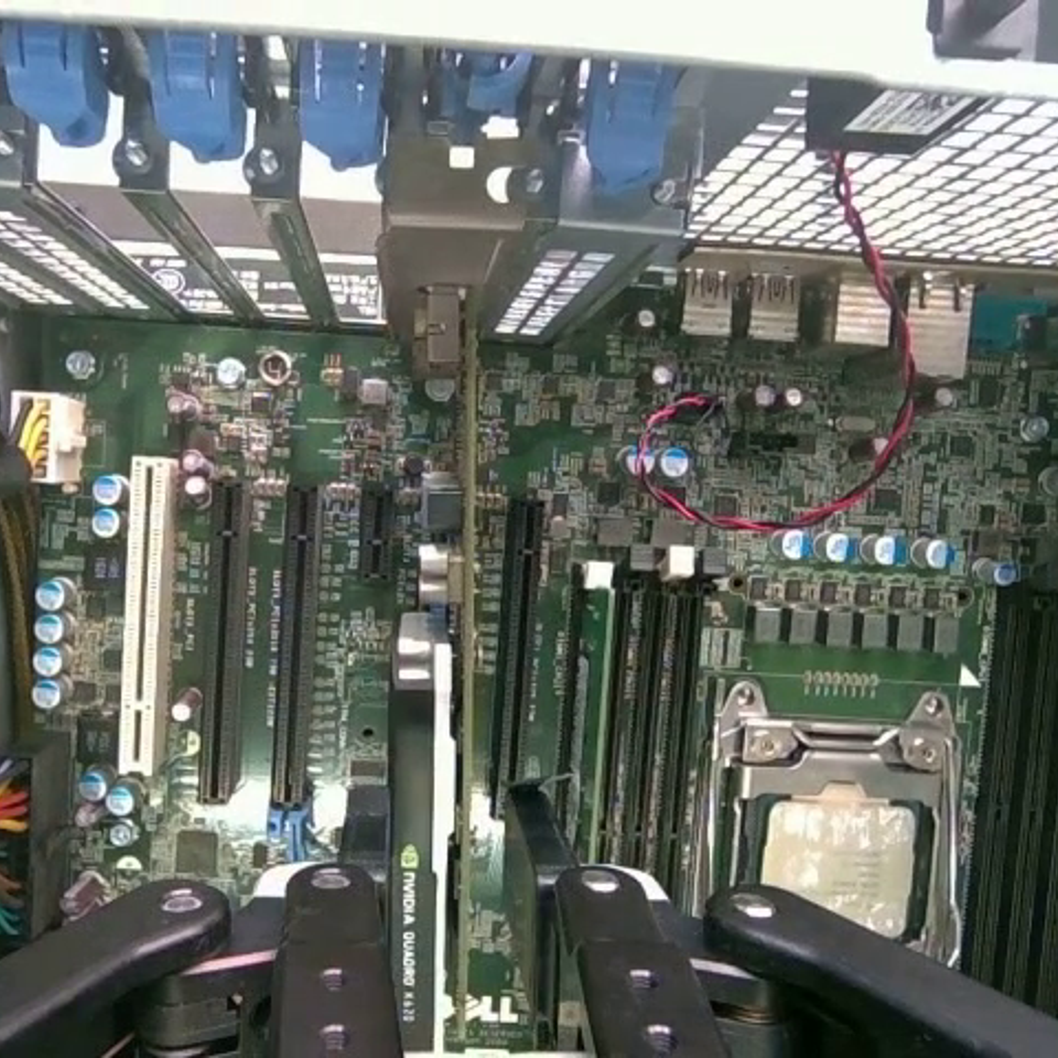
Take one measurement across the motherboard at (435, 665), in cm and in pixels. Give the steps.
Physical size ≈ 27.4 cm
Edge pixels: (36, 665), (995, 665)
Apparent size = 995 - 36 = 959 px
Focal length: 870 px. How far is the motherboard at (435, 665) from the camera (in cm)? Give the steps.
Distance = focal length * physical size / apparent size = 870 * 27.4 / 959 = 24.9 cm
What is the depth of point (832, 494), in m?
0.247
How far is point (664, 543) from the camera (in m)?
0.242
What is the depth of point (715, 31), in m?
0.093
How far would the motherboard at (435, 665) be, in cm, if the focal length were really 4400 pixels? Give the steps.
Distance = focal length * physical size / apparent size = 4400 * 27.4 / 959 = 125.7 cm
